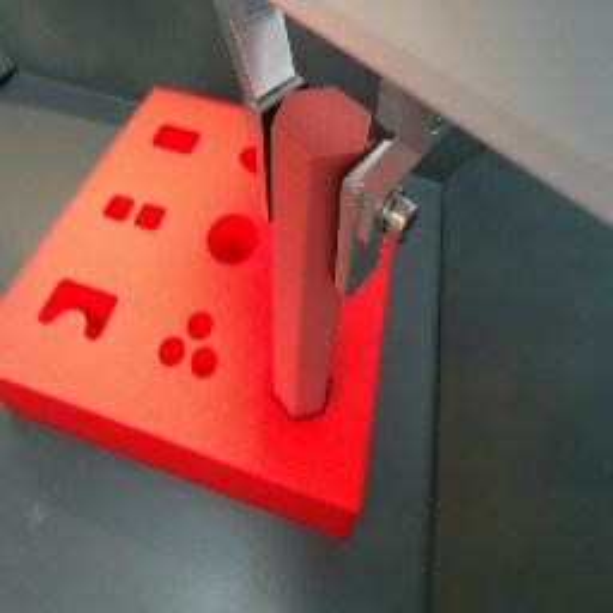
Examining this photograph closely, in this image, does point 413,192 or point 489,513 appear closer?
point 489,513

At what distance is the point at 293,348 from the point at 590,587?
15.4 centimetres

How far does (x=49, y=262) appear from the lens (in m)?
0.245

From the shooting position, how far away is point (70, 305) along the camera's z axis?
0.248 metres

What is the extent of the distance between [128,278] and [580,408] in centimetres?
27.2

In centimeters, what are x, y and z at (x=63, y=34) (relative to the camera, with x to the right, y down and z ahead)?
(-25.2, -21.7, 39.4)

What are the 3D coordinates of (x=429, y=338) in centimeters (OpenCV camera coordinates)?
(10.3, 1.9, 29.6)

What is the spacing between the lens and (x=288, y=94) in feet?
0.448

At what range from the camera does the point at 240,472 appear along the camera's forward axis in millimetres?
196

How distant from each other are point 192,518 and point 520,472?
0.191 meters

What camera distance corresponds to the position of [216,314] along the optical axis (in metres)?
0.234

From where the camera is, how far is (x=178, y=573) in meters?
0.213

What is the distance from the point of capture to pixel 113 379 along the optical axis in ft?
0.688

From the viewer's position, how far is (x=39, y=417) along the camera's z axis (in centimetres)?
24.2

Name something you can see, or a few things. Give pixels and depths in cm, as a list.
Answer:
- bar [312, 240]: 13.6 cm

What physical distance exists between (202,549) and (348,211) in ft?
0.585

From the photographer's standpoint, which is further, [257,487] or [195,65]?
[195,65]

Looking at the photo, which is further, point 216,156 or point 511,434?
point 216,156
